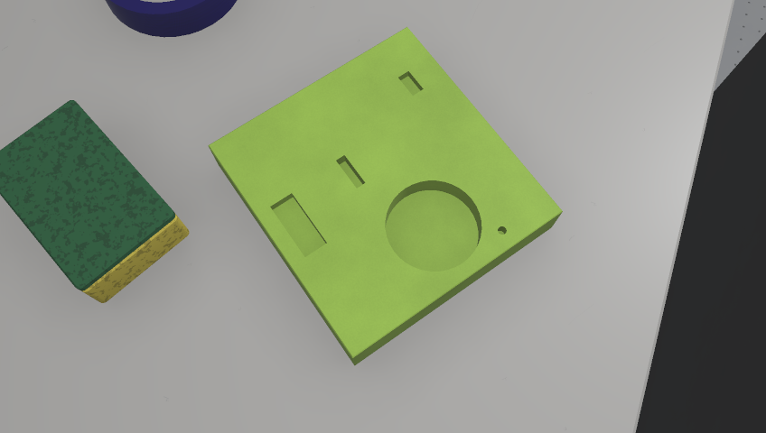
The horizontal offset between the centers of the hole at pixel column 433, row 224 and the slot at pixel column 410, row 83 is 8.8 cm.
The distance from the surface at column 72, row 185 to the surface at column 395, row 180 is 17.4 cm.
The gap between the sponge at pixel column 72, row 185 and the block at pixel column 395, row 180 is 3.5 cm.
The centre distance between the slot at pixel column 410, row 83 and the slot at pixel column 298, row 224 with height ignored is 10.7 cm.
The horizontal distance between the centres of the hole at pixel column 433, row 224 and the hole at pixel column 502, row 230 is 3.7 cm.
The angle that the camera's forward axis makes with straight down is 20 deg.
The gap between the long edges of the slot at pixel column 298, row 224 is 1.4 cm.
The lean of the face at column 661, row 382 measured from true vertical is 0 deg.
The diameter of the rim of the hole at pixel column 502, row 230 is 0.5 cm.
